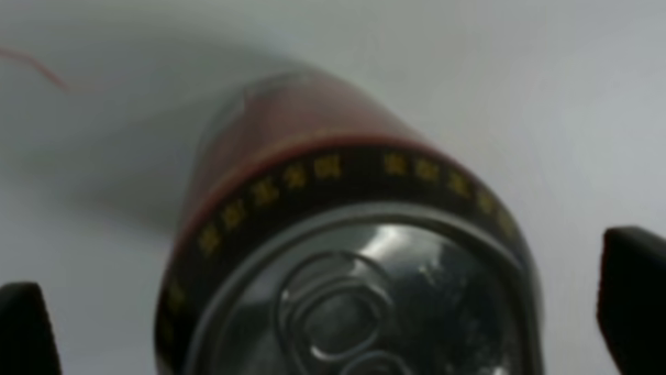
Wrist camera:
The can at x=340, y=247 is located 3.5 centimetres from the end effector's fingertips.
